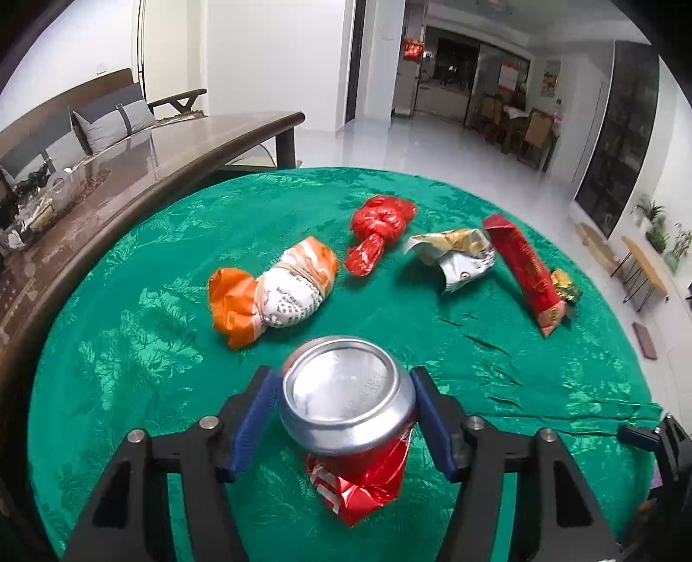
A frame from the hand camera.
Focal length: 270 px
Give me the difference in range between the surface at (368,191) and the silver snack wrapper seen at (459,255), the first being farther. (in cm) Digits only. 13.5
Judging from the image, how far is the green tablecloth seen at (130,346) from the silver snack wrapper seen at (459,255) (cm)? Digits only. 27.2
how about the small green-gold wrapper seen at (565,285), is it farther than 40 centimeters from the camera no
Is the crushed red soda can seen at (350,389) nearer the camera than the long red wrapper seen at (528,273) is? yes
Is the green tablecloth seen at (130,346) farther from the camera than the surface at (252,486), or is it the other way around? green tablecloth seen at (130,346)
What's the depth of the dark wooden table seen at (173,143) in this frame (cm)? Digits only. 46.5
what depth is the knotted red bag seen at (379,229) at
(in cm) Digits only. 22.4
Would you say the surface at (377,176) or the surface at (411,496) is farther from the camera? surface at (377,176)
